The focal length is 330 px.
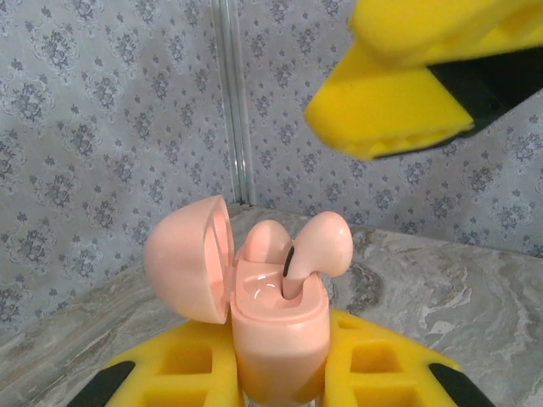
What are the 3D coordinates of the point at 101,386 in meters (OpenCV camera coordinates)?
(-0.029, 0.031, 0.055)

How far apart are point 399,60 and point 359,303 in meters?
0.442

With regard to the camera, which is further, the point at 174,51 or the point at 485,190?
the point at 174,51

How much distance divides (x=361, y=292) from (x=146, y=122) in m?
0.482

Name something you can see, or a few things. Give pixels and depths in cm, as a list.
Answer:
- salmon-pink charging case (276, 335): 5.9 cm

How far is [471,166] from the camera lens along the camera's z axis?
60.7cm

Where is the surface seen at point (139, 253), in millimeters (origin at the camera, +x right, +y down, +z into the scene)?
(-264, 97, 643)

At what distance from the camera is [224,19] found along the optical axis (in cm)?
72.6

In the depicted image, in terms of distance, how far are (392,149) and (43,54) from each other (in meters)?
0.533

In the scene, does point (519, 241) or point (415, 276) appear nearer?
point (415, 276)

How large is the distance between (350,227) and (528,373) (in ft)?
1.211

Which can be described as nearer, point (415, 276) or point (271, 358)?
point (271, 358)

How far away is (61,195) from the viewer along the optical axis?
50.5cm

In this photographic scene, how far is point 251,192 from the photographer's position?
89.6cm

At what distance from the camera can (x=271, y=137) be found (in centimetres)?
80.5

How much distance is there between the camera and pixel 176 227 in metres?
0.069

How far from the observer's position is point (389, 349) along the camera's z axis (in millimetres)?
68

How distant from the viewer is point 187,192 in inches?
28.94
